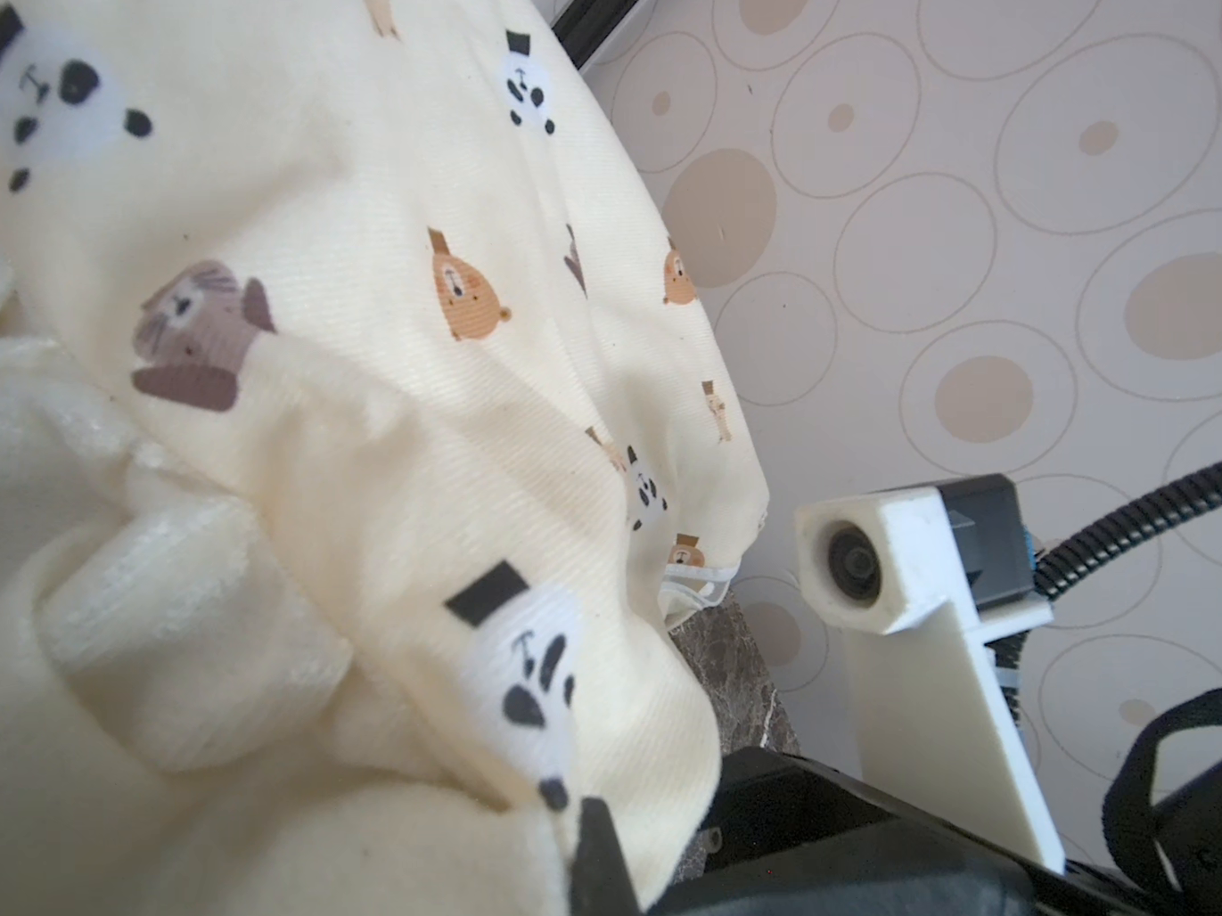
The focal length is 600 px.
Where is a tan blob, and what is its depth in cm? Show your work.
Pixel: (1193, 307)
Opposite edges: (1175, 258), (1213, 353)
Apparent size = sqrt((1213 - 1175)^2 + (353 - 258)^2) = 102 px
True size ≈ 5.9 cm
Depth = focal length * true size / apparent size = 600 * 5.9 / 102 = 34.7 cm
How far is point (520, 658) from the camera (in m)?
0.087
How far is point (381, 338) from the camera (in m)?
0.123
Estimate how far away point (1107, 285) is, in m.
0.385
